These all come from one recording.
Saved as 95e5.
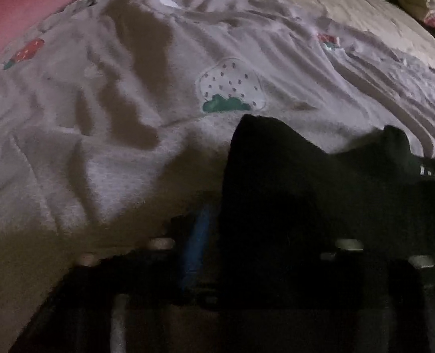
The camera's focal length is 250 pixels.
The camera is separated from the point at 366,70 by 0.288 metres.
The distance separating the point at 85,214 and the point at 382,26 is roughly 0.884 metres.
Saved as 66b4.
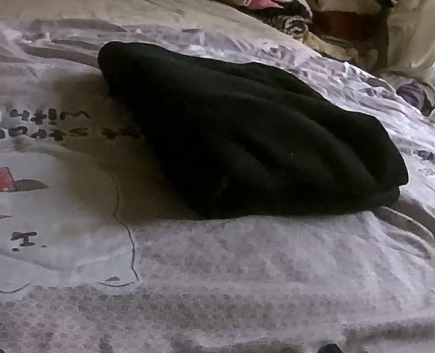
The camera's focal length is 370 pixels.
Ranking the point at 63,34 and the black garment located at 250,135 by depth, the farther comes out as the point at 63,34.
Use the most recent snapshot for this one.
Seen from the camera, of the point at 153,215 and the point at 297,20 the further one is the point at 297,20.
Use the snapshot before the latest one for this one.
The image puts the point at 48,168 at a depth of 0.130 metres.
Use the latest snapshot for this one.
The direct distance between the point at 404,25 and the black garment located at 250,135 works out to 1.980 metres.
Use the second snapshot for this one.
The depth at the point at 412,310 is 0.193 metres.
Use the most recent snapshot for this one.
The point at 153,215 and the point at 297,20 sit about 1.694 metres from each other.
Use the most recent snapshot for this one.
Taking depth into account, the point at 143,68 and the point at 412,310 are 0.258 metres apart.
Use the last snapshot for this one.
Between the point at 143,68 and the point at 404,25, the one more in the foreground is the point at 143,68.
